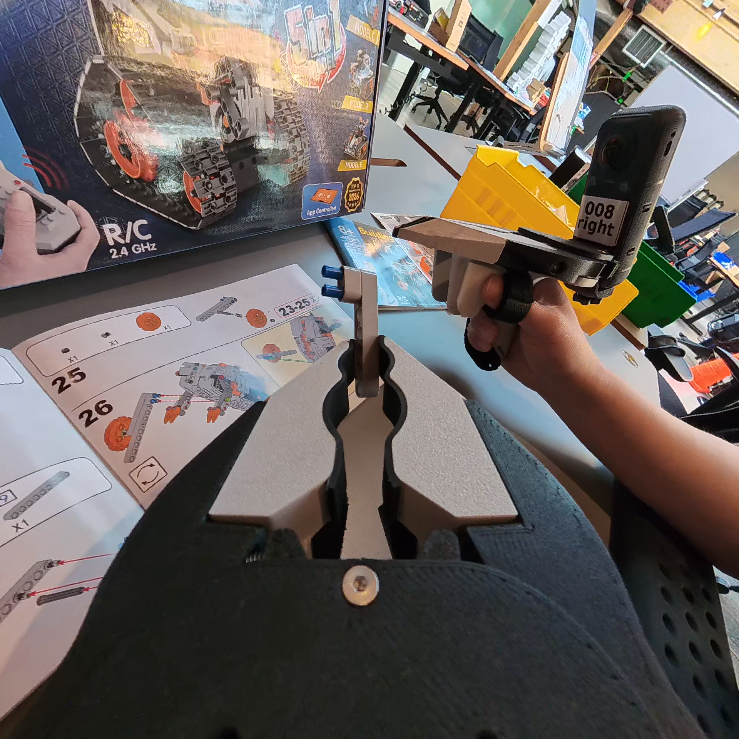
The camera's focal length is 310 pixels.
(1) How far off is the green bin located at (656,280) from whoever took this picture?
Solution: 25.5 inches.
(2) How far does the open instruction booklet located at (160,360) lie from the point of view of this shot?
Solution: Somewhere near 6.5 inches.
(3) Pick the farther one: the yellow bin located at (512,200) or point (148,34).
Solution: It's the yellow bin located at (512,200).
